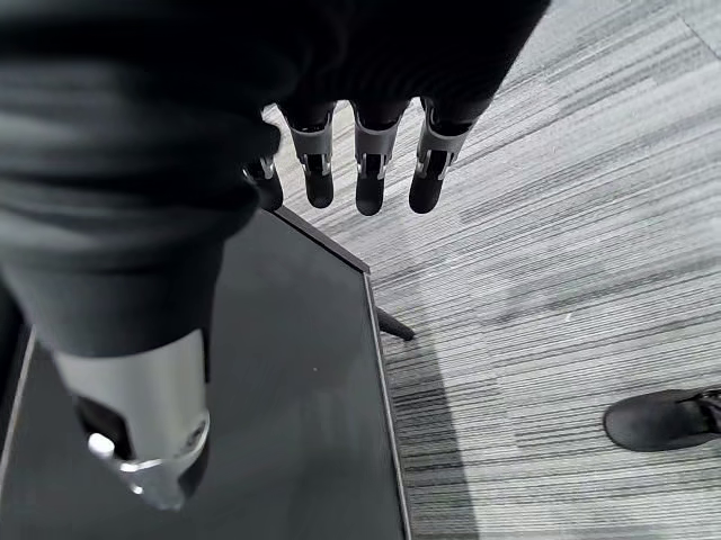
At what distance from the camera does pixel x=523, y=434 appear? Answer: Around 52 cm.
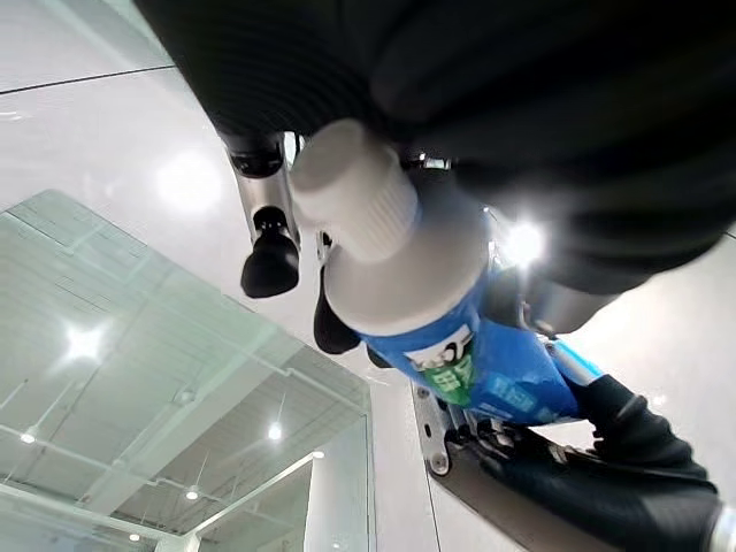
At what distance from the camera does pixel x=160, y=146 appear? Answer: Around 108 cm.
